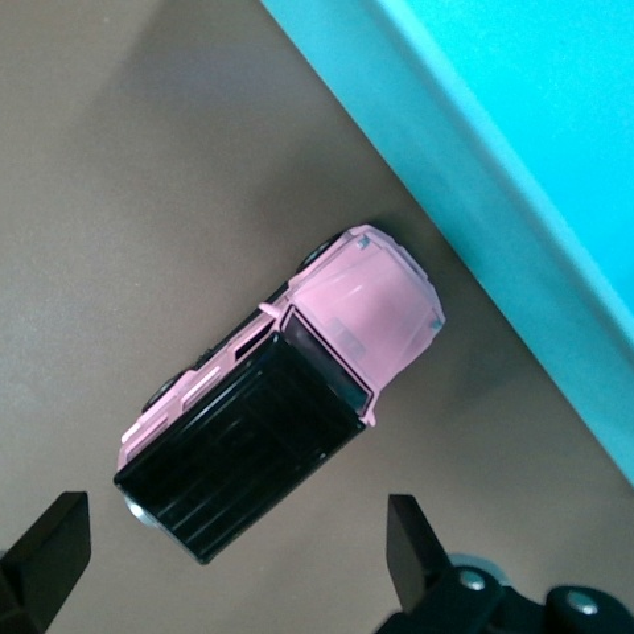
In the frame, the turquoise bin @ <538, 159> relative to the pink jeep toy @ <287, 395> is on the right.
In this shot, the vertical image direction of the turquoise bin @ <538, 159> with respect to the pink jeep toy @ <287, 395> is up.
